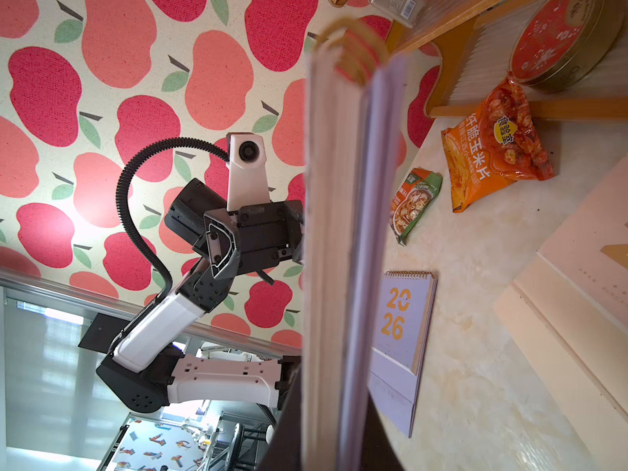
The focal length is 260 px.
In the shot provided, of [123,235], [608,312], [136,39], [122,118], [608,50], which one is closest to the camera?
[608,312]

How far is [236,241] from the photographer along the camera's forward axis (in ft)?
0.831

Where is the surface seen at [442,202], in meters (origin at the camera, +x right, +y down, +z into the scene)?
(0.227, -0.054, 0.451)

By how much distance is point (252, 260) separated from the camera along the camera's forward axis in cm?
27.0

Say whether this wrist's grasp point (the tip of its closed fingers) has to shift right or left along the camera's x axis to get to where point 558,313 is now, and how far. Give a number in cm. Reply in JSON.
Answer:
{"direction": "right", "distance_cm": 22.2}

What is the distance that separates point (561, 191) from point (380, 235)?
1.079 feet

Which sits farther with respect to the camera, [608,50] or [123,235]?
[123,235]

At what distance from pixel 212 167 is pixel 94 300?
54.4 cm

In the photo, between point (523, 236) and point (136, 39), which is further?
point (136, 39)

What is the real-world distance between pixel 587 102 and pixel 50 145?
972mm

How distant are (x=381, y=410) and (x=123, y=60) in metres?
0.813

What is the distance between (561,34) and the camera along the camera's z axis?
0.274 metres

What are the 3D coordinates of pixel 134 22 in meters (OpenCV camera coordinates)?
(-0.365, -0.404, 0.540)

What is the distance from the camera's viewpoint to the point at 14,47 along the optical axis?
0.556m

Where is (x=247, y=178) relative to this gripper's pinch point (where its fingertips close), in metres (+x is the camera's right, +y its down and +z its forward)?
(-0.071, -0.102, 0.172)

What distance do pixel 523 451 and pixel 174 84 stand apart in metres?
0.784

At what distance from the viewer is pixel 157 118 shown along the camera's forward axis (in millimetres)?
617

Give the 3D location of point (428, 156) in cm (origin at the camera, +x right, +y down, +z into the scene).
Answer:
(24.9, -16.1, 55.8)

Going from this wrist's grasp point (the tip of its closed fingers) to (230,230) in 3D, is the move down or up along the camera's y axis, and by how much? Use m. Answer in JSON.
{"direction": "up", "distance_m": 0.053}

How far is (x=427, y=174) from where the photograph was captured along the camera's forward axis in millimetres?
528

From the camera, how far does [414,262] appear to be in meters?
0.477

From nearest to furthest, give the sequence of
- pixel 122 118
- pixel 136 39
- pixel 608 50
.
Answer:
1. pixel 608 50
2. pixel 136 39
3. pixel 122 118

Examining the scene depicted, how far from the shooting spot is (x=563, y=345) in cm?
22.5

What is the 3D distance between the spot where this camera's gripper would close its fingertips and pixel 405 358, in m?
0.356

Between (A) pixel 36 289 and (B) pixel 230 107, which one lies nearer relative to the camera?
(B) pixel 230 107

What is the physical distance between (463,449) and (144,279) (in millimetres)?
850

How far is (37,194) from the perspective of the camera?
69.3cm
